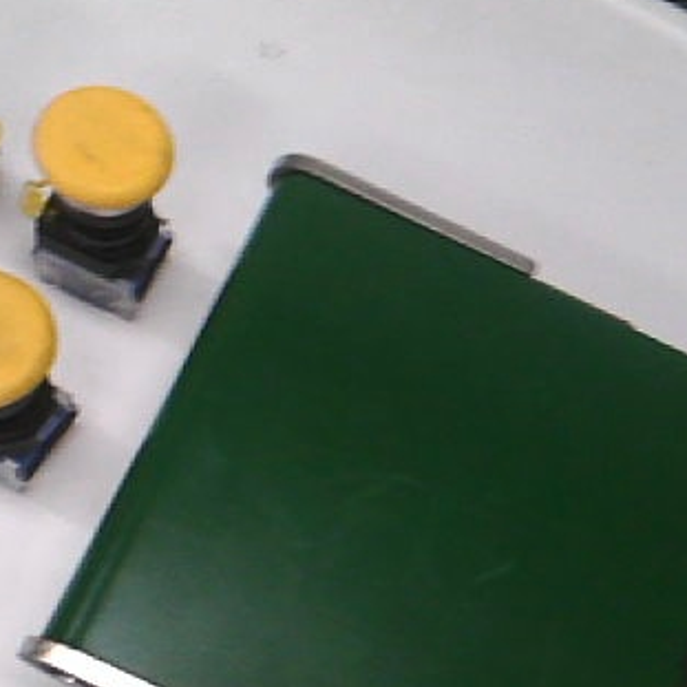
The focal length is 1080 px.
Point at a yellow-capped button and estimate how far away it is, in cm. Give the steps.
Pixel: (104, 157)
Edge pixels: (34, 148), (173, 148)
Span in the image = 173 - 34 = 139 px
True span ≈ 3.7 cm
Distance = focal length × true span / span in the image = 1080 × 3.7 / 139 = 28.7 cm
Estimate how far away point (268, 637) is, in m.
0.263
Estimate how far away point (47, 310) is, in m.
0.278
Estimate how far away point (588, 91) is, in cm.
43.1
